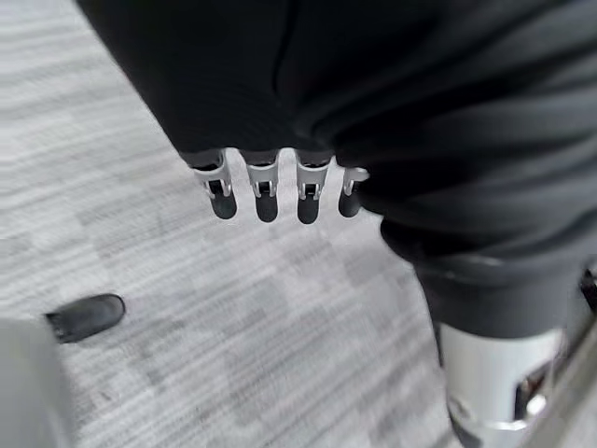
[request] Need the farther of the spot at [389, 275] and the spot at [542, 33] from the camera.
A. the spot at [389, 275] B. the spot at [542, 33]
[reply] A
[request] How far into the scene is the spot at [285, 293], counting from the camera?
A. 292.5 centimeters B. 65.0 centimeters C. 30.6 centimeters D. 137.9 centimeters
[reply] B
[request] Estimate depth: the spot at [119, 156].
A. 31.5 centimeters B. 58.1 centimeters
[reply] B
